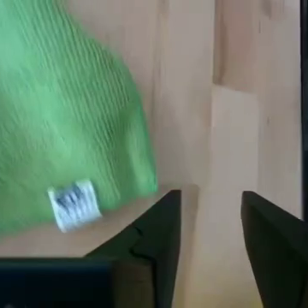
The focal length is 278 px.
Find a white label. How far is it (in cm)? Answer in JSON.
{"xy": [74, 205], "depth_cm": 12.0}
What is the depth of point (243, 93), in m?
0.182
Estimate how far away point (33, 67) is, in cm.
11.3
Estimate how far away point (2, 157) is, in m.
0.111
